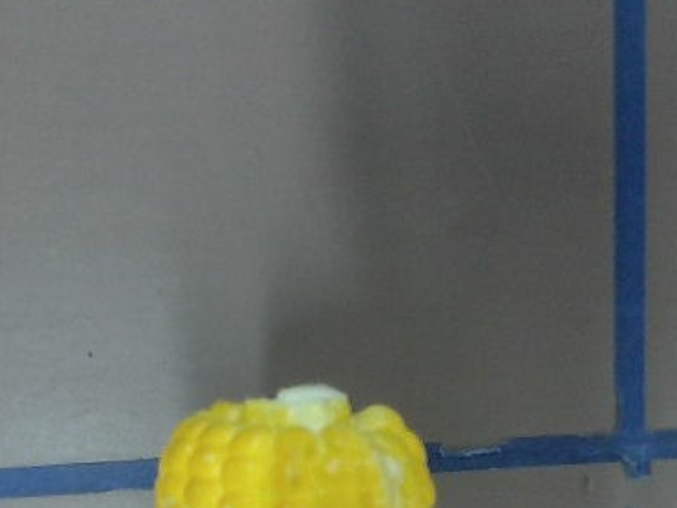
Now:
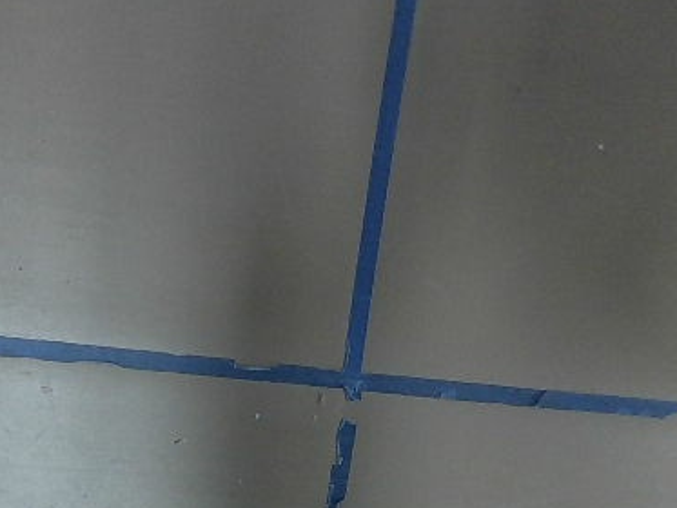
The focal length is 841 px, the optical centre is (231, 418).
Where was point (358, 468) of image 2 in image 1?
out of view
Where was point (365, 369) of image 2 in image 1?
[652, 425]
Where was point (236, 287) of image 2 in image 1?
[427, 329]
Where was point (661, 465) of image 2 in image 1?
out of view
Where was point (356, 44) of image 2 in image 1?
out of view
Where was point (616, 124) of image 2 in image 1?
out of view
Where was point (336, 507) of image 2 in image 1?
out of view
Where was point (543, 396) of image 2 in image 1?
out of view
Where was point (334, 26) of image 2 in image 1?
out of view
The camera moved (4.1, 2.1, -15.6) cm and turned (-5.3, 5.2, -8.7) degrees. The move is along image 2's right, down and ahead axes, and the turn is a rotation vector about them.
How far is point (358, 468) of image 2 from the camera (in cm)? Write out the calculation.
Same point in image 1: out of view, so can't triangulate
Estimated depth ≈ 45.2 cm
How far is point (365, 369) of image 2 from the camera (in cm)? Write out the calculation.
Same point in image 1: (652, 425)
Lens distortion: small
With the camera's turn undone = (652, 425) rotated by (5.3, -5.2, 8.7) degrees = (561, 404)
Parallax in x = 561 - 365 = 196 px
Pixels from centre = 561 - 231 = 330 px
Depth = (focal length · move right - pixels from centre · move ahead) / parallax = (841 · 4.1 - 330 · (-15.6)) / 196 = (3448.1 - (-5148)) / 196 = 8596.1 / 196 = 43.9 cm
